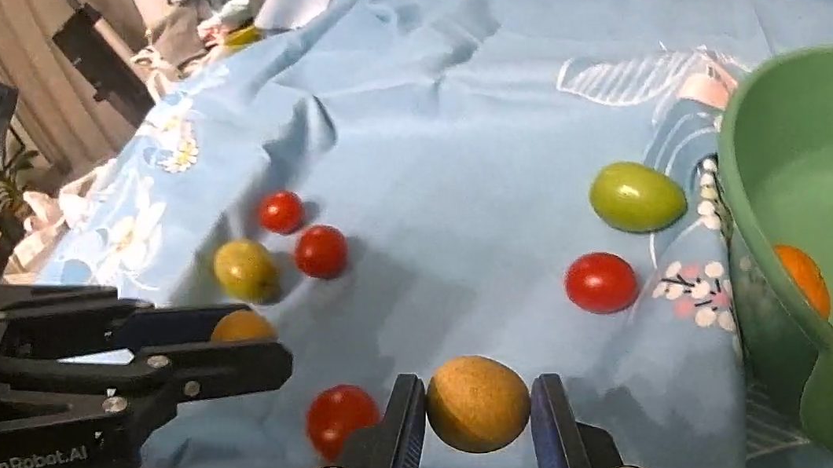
Input: What is the true 3D distance from the orange near <797, 261> to the red tomato near <600, 283>?
1) 146 mm
2) 81 mm
3) 25 mm
4) 45 mm
Output: 2) 81 mm
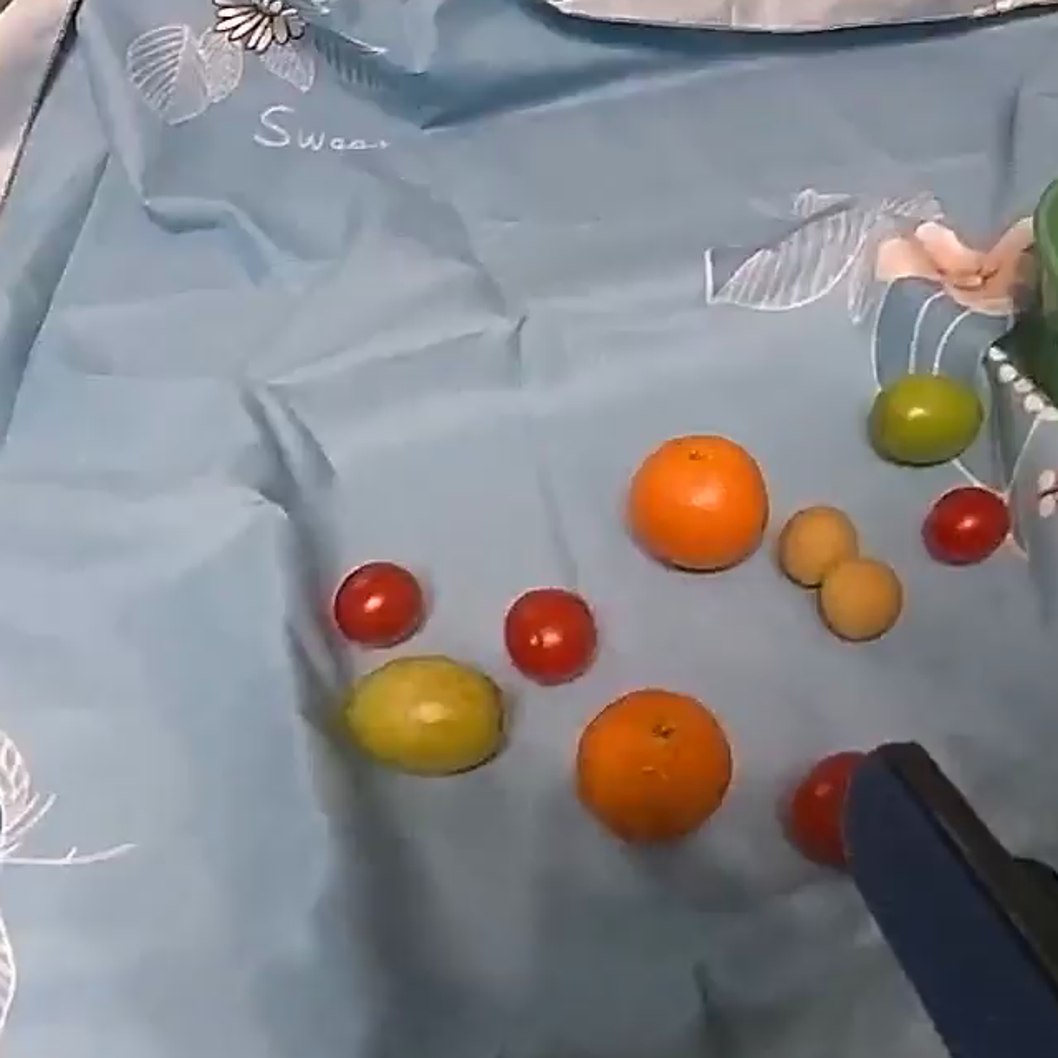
Input: What is the true 3D distance from the red tomato near <545, 633> to the green fruit near <416, 714>?
1) 82 mm
2) 50 mm
Output: 2) 50 mm
